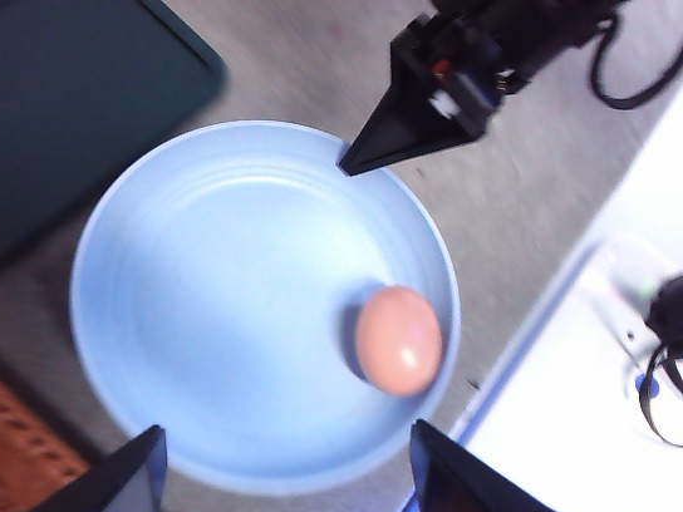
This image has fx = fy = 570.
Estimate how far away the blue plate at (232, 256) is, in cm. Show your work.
True size ≈ 23.3 cm
Edge pixels: (99, 203), (431, 413)
Size in the image = √((431 - 99)² + (413 - 203)²) = 393 px
Depth = focal length × true size / size in the image = 570 × 23.3 / 393 = 33.8 cm
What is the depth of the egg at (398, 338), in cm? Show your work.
True size ≈ 6.4 cm
Edge pixels: (398, 286), (398, 395)
Size in the image = 395 - 286 = 109 px
Depth = focal length × true size / size in the image = 570 × 6.4 / 109 = 33.5 cm
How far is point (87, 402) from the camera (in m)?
0.333
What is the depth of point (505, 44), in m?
0.280
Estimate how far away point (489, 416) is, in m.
0.383
